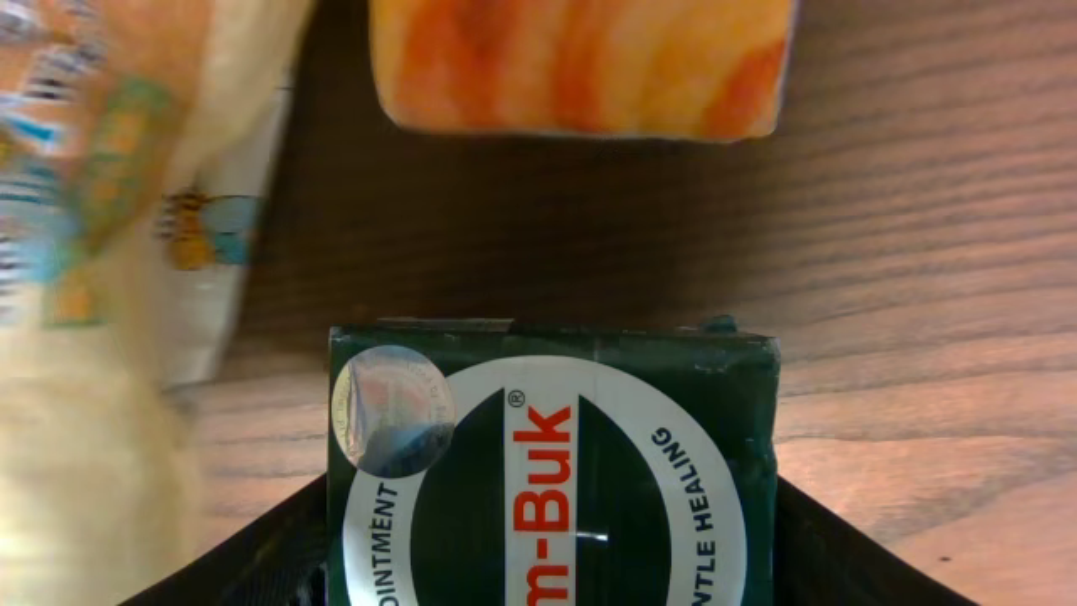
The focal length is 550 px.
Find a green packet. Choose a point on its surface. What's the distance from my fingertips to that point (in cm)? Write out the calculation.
Where the fingertips would meet: at (537, 497), depth: about 9.5 cm
Green packet: at (556, 478), depth: about 6.8 cm
Forward = object depth - fingertip depth = 6.8 - 9.5 = -2.7 cm
Right of the fingertips: about 0.3 cm
Down from the fingertips: about -1.2 cm
Distance = sqrt(forward^2 + right^2 + down^2) = sqrt((-2.7)^2 + 0.3^2 + (-1.2)^2) = 3.0 cm
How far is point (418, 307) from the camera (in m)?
0.108
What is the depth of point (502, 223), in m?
0.103
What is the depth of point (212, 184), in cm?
9.7
